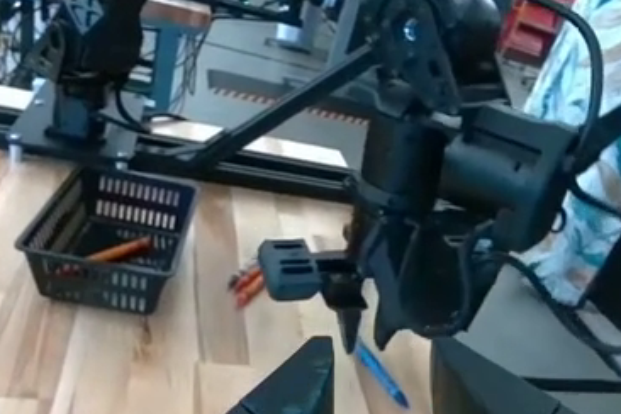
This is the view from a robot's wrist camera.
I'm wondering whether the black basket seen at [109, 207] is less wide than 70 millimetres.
No
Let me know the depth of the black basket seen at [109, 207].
528 millimetres
